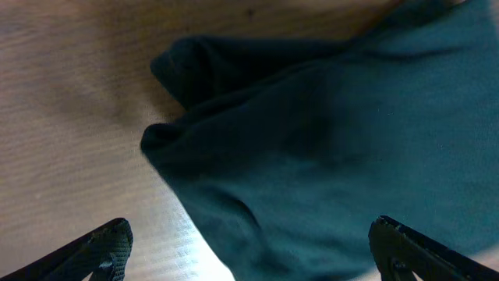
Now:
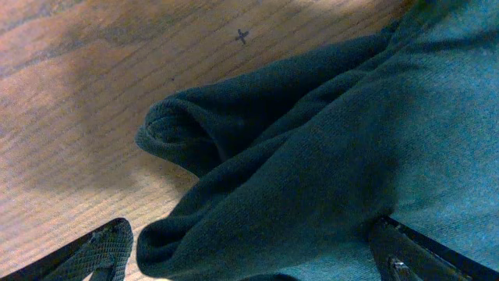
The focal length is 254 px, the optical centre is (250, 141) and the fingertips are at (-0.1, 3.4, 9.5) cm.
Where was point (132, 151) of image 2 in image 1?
[136, 77]
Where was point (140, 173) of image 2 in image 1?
[138, 97]
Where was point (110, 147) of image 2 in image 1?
[118, 68]
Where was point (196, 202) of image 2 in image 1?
[189, 119]
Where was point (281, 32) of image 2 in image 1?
[278, 19]
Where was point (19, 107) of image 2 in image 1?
[45, 10]
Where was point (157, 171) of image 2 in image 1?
[153, 99]
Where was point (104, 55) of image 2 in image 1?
out of view
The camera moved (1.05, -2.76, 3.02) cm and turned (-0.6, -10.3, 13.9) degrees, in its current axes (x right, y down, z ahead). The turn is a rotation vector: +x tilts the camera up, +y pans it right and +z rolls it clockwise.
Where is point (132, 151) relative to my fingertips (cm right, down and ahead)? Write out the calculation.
Same point in image 1: (136, 77)
Lens distortion: small
Without the rotation = (136, 77) rotated by (0.6, 10.3, -13.9) degrees = (175, 101)
Disparity in y = 101 − 151 = -50 px
Pixels from centre = 101 − 141 = -40 px
Depth = (focal length × move down − pixels from centre × move ahead) / disparity = (254 × (-2.76) − (-40) × 3.02) / (-50) = (-701.04 − (-120.8)) / (-50) = -580.24 / (-50) = 11.6 cm
Right of the camera = (x − centre x) × depth / focal length = (132 − 250) × 11.6 / 254 = -5.4 cm
Down from the camera = (y − centre y) × depth / focal length = (151 − 141) × 11.6 / 254 = 0.5 cm
Offset = (right, down, depth) − fingertips = (-5.4, 0.5, 11.6) − (-0.1, 3.4, 9.5) = (-5.3, -2.9, 2.1) cm
Between the fingers? no
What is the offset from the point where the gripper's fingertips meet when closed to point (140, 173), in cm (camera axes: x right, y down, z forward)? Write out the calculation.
Same point in image 1: (138, 97)
Lens distortion: small
Without the rotation = (138, 97) rotated by (0.6, 10.3, -13.9) degrees = (182, 118)
Disparity in y = 118 − 173 = -55 px
Pixels from centre = 118 − 141 = -23 px
Depth = (focal length × move down − pixels from centre × move ahead) / disparity = (254 × (-2.76) − (-23) × 3.02) / (-55) = (-701.04 − (-69.46)) / (-55) = -631.58 / (-55) = 11.5 cm
Right of the camera = (x − centre x) × depth / focal length = (140 − 250) × 11.5 / 254 = -5.0 cm
Down from the camera = (y − centre y) × depth / focal length = (173 − 141) × 11.5 / 254 = 1.4 cm
Offset = (right, down, depth) − fingertips = (-5.0, 1.4, 11.5) − (-0.1, 3.4, 9.5) = (-4.9, -2.0, 2.0) cm
Between the fingers? no
